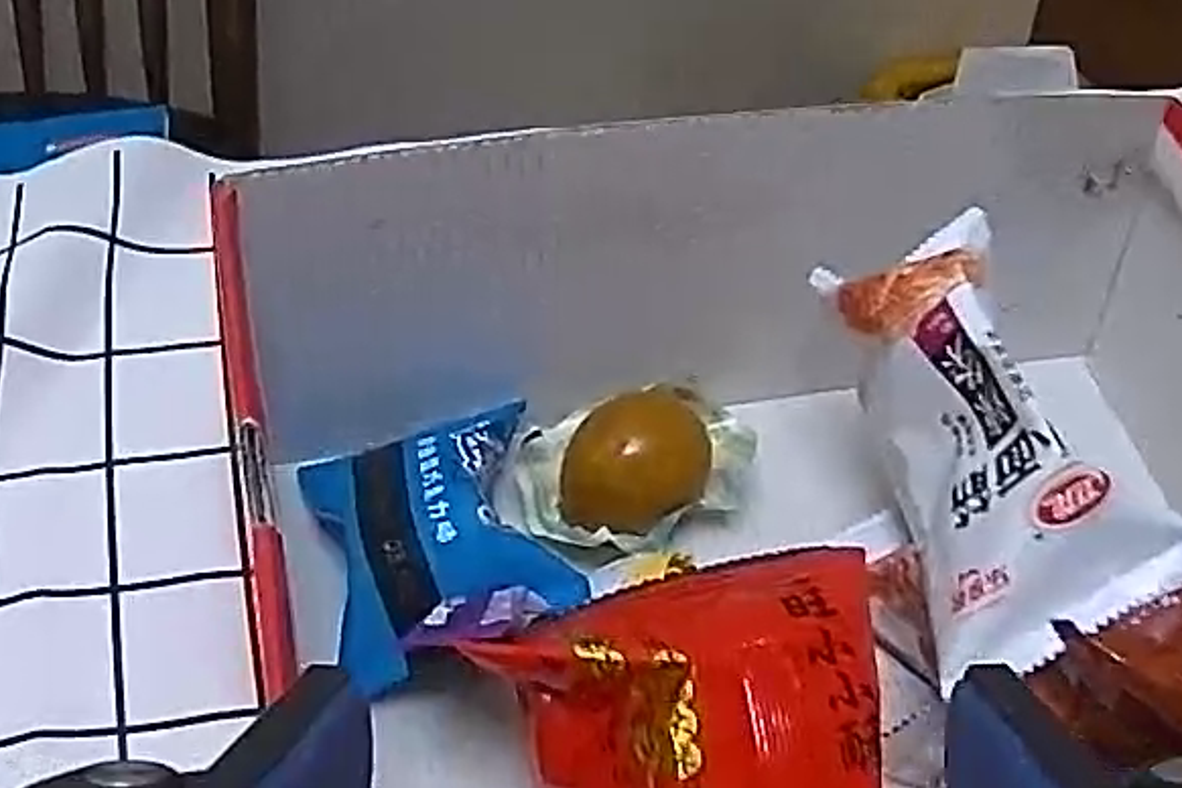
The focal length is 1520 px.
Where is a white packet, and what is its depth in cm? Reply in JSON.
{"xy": [1004, 486], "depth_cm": 35.4}
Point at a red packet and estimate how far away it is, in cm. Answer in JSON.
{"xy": [719, 709], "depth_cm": 31.8}
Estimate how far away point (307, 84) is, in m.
1.248
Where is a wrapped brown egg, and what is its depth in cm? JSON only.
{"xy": [638, 455], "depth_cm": 41.5}
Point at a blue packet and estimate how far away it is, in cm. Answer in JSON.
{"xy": [415, 527], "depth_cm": 38.0}
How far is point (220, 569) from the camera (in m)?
0.405
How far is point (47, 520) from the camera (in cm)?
41.0
